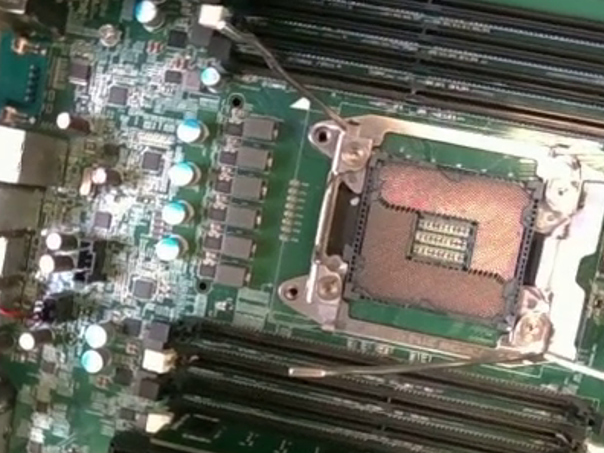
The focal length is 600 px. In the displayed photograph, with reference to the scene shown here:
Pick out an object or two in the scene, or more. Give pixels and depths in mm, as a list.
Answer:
- CPU socket (433, 238): 206 mm

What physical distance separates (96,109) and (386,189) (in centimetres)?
10.9

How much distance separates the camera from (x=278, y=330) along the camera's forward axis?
214 mm

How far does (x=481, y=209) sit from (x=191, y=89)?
0.110 m

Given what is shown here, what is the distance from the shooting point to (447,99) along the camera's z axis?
0.200 meters

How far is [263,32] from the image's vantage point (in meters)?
0.209

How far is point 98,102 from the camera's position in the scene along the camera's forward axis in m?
0.221

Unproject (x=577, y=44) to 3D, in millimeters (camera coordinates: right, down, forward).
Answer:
(92, -61, 199)

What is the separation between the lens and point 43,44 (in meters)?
0.221

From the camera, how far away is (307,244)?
0.212m

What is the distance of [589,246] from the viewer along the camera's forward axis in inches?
7.45

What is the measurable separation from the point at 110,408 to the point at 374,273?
0.110 m

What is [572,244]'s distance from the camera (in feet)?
0.638

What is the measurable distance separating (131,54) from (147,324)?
98 millimetres

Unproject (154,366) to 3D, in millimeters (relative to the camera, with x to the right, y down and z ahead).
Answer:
(-49, 47, 200)
